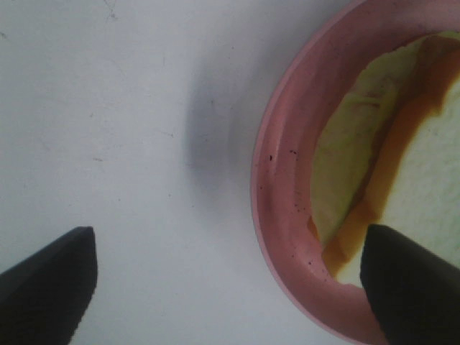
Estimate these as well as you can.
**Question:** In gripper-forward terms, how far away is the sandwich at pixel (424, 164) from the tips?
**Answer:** The sandwich at pixel (424, 164): 5.1 cm.

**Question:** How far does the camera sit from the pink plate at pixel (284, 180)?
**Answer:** It's 20.9 cm away.

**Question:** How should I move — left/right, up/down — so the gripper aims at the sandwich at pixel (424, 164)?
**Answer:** Go 9.0 cm to the right and 1.0 cm up.

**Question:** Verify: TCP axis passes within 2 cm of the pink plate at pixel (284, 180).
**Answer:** No

